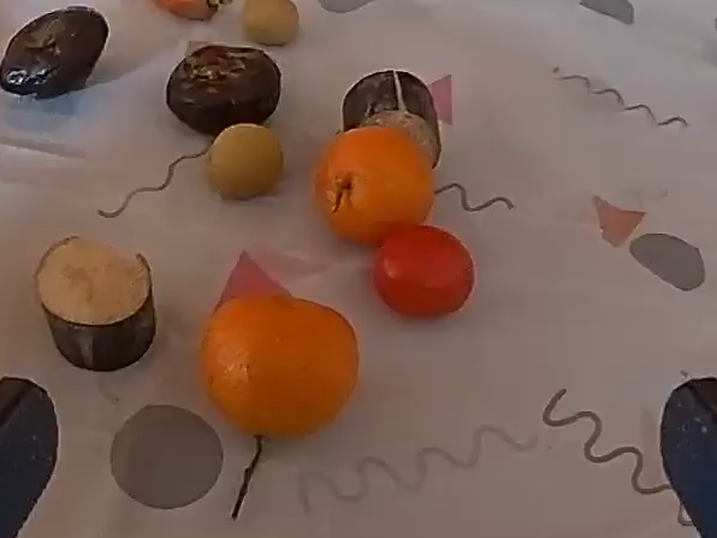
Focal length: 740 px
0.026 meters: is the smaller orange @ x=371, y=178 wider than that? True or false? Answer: true
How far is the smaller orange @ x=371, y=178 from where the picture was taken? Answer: about 0.233 meters
